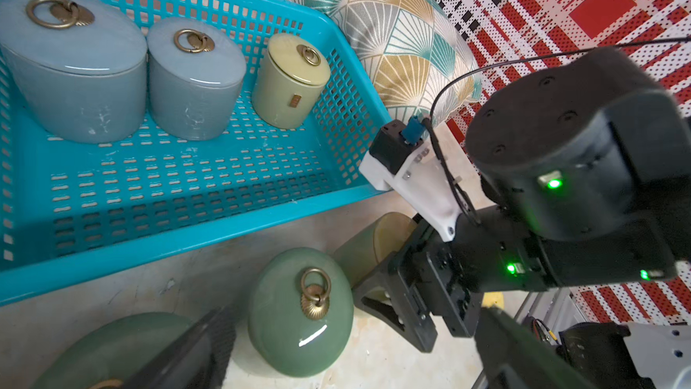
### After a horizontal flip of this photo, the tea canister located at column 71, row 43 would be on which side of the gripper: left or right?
right

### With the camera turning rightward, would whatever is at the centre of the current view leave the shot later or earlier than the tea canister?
later

